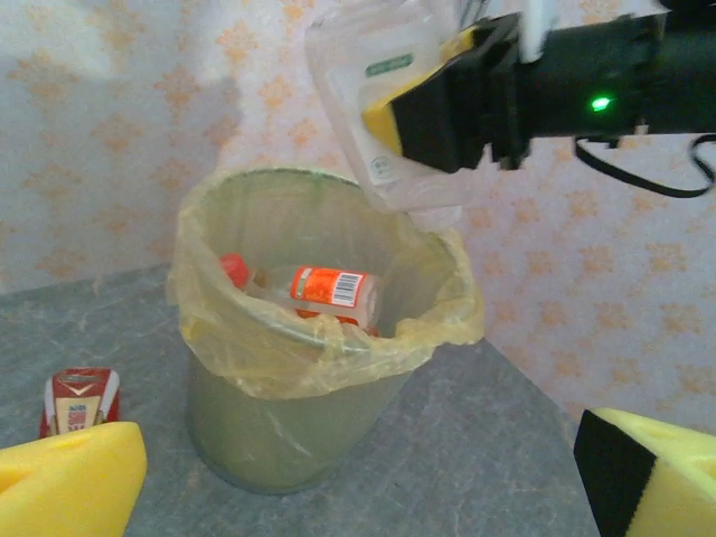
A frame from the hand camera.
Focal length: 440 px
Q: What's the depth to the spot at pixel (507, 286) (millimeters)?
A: 838 mm.
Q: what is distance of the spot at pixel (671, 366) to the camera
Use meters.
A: 0.664 m from the camera.
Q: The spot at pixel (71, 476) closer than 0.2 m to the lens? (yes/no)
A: yes
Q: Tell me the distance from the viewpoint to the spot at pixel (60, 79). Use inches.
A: Estimated at 18.2 in.
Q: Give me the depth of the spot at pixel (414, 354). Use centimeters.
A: Around 30.9 cm.
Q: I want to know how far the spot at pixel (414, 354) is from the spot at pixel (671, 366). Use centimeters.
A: I'd say 57.5 cm.
